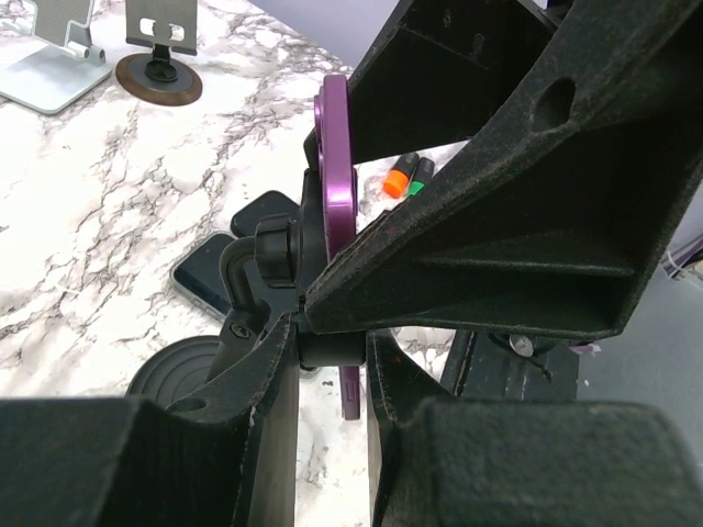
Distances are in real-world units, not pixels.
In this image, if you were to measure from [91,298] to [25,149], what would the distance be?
0.169 metres

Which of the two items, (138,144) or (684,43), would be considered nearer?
(684,43)

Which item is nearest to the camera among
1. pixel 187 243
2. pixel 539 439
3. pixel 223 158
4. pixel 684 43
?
pixel 539 439

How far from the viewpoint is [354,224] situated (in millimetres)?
110

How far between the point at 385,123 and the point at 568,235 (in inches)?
3.60

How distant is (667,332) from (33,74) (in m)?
0.836

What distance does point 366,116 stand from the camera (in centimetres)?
16.4

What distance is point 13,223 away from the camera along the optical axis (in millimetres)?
339

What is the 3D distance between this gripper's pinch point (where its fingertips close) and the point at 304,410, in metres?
0.217

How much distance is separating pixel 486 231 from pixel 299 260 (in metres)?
0.072

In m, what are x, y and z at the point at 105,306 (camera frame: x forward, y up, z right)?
(0.330, -0.029, -0.192)

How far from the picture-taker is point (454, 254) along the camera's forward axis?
4.03 inches

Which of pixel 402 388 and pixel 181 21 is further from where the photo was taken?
pixel 181 21

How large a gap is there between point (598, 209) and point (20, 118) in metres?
0.497

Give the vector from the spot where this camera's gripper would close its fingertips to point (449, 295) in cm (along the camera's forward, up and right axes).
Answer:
(-3.4, 1.2, 3.2)

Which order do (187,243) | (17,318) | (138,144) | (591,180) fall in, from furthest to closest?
(138,144) > (187,243) > (17,318) > (591,180)

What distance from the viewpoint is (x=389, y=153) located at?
0.580ft

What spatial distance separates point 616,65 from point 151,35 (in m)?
0.509

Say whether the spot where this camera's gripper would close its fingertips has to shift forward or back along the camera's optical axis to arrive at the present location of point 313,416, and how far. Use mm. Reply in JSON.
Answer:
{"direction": "forward", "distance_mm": 193}

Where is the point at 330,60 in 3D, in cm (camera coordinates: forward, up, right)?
(70.1, 34.1, -4.1)

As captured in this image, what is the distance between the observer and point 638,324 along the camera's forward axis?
0.585 metres

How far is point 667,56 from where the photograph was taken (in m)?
0.065

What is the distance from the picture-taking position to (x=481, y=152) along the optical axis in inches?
3.28

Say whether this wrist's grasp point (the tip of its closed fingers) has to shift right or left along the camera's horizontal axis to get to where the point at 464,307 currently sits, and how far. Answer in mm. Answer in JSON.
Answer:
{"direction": "right", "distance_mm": 36}

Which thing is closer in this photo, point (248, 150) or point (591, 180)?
point (591, 180)

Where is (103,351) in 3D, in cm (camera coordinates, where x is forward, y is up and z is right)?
(31.0, -6.0, -18.2)

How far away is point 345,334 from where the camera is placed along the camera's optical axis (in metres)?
0.138
